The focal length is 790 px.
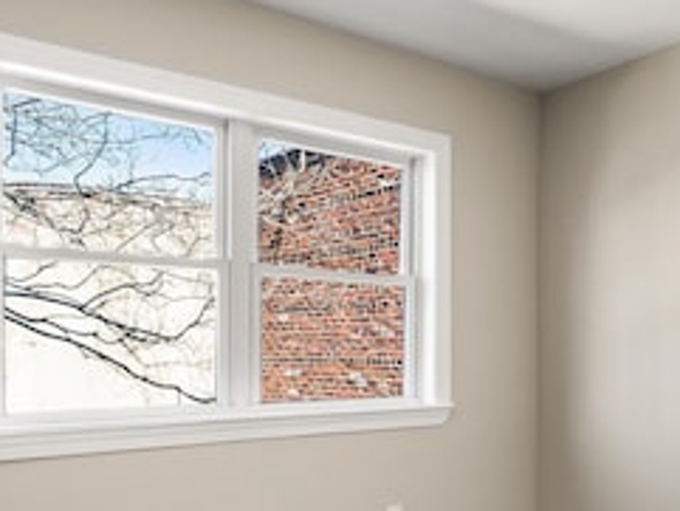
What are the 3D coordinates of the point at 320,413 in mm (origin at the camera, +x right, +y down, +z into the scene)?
(-68, 708, 3526)

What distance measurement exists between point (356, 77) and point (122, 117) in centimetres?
104

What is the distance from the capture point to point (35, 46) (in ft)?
10.1

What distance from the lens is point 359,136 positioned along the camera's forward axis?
378 cm

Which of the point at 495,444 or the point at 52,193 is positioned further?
the point at 495,444

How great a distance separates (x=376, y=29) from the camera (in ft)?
12.2

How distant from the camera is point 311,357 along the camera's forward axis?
3678 millimetres

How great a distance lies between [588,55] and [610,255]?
99 centimetres

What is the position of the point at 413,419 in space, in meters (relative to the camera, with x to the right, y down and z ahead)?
(0.37, 0.80, 3.78)

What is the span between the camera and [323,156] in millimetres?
3821

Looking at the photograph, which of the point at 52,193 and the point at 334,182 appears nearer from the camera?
the point at 52,193

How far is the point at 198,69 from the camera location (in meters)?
3.39

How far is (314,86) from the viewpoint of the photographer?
3668 mm

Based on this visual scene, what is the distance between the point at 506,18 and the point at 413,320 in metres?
1.49

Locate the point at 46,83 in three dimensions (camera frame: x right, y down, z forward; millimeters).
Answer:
(-1018, -600, 3211)

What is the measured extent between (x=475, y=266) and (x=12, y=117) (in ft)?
6.99

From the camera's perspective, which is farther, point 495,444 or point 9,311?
point 495,444

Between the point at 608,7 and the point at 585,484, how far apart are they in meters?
2.31

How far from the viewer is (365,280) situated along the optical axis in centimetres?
388

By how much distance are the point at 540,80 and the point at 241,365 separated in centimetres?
218

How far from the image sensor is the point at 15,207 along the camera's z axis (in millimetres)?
3132
